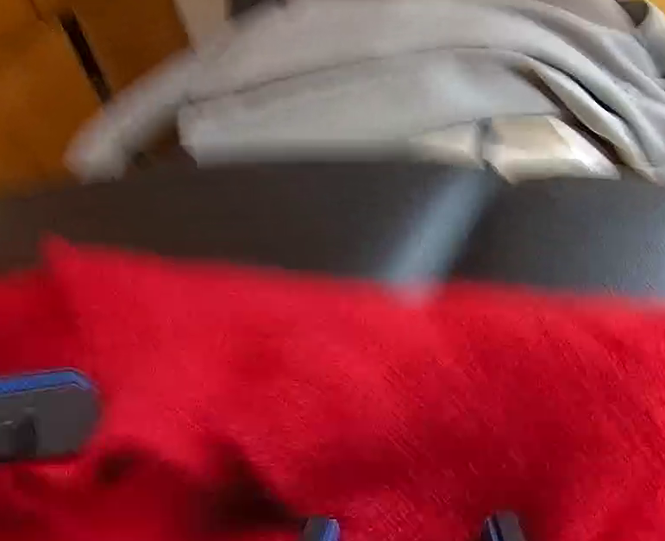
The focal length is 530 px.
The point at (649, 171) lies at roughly 47cm from the camera.
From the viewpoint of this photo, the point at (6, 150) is 90cm away.
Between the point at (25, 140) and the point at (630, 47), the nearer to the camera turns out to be the point at (630, 47).
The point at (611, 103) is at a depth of 50cm.
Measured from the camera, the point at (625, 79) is 52cm away.
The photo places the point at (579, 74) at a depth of 53cm.
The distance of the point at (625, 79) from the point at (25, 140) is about 103cm.
